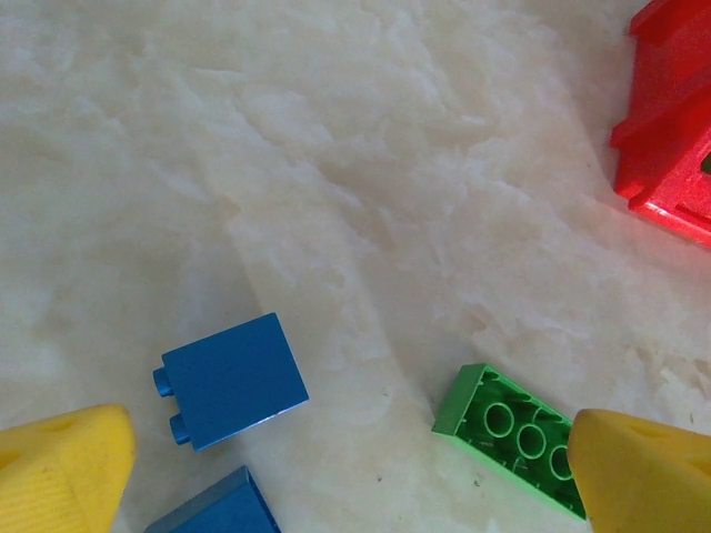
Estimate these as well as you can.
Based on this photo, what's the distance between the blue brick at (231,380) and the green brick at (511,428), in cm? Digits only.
10.8

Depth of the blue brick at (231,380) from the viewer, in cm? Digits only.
13.9

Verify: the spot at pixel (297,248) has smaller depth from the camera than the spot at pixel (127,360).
No.

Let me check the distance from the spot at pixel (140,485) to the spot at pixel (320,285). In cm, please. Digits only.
9.9

